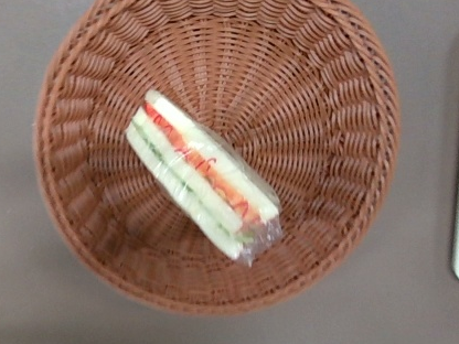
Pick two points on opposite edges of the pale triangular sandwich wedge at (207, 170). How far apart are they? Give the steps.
Actual span ≈ 5.6 cm
Edge pixels: (176, 202), (229, 148)
Span in the image = √((229 - 176)² + (202 - 148)²) = 76 px
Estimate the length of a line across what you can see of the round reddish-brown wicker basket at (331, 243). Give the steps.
Actual span ≈ 28.6 cm
Edge pixels: (35, 140), (397, 140)
Span in the image = 397 - 35 = 362 px
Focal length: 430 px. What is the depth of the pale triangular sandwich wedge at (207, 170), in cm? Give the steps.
Distance = focal length × actual span / span in the image = 430 × 5.6 / 76 = 31.7 cm
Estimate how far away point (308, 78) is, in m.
0.36
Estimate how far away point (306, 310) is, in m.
0.46
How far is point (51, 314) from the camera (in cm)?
46.6
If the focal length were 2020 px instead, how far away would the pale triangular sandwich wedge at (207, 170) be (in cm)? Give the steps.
Distance = focal length × actual span / span in the image = 2020 × 5.6 / 76 = 148.8 cm
